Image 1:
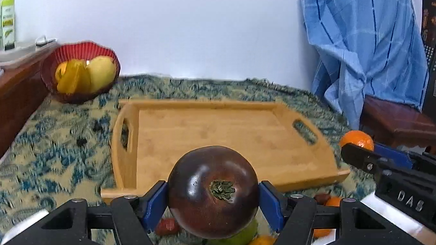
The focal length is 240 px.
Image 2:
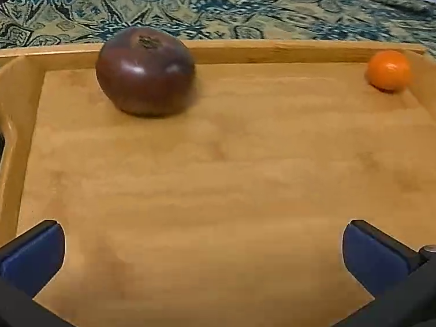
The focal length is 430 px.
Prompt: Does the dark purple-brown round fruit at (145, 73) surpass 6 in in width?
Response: Nope.

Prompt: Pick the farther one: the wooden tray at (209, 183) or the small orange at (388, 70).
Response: The small orange.

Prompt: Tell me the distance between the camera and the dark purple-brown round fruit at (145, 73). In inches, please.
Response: 10.5 in.

